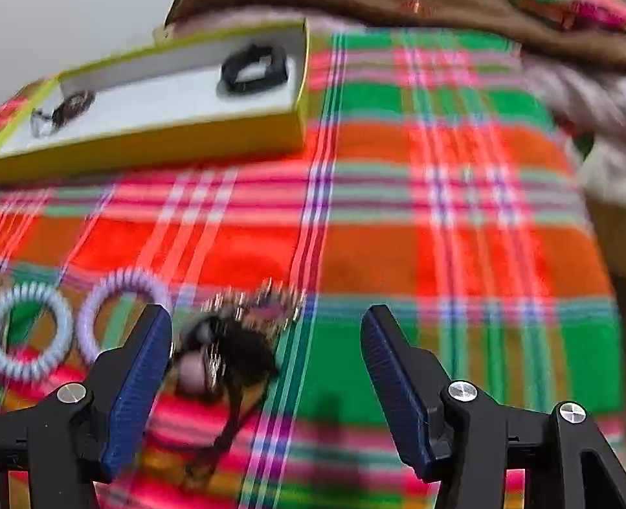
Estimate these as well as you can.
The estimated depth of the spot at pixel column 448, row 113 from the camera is 243 mm.
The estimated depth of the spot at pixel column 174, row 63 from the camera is 327 mm.
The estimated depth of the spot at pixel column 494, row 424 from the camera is 71 mm.
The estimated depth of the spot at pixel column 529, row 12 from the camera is 441 mm.
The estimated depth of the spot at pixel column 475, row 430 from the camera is 70 mm.
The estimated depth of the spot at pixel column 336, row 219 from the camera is 198 mm.
